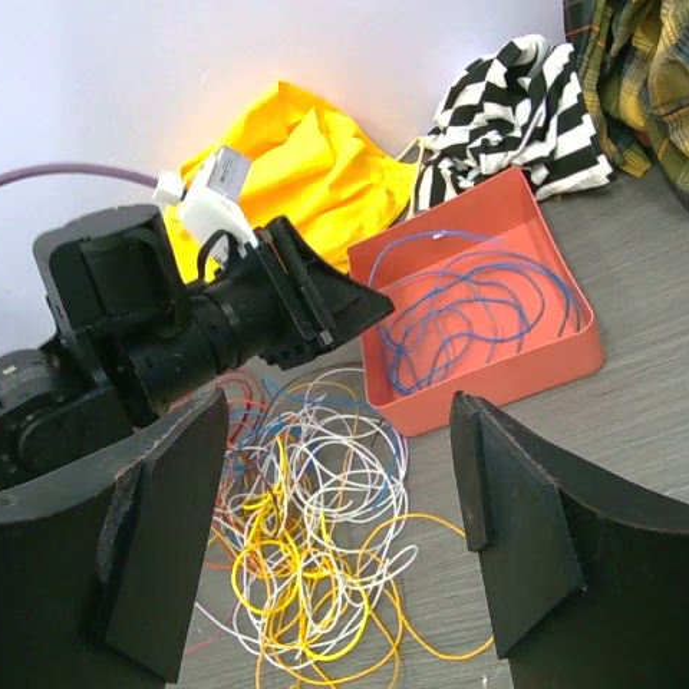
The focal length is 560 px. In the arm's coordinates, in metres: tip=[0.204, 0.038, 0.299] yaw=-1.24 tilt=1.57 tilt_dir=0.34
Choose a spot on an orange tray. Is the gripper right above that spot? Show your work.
Orange tray: pixel (508, 372)
Where the gripper would land: (582, 635)
Error right in the picture ≈ -0.002 m
Error up in the picture ≈ 0.172 m
Picture right, in the arm's axes = (cos(yaw), sin(yaw)) = (cos(-1.24), sin(-1.24)) = (0.325, -0.946)
Picture up, in the arm's axes = (-sin(yaw), cos(yaw)) = (0.946, 0.325)
Move = error right · picture right + error up · picture up = -0.002 · (0.325, -0.946) + 0.172 · (0.946, 0.325) = (0.162, 0.058) m
Target = tip + move = (0.204, 0.038) + (0.162, 0.058) = (0.366, 0.096) m
Length of the move = √(0.162² + 0.058²) = 0.172 m
Lined up (within 0.02 m)? 0.172 ≥ 0.02, so no
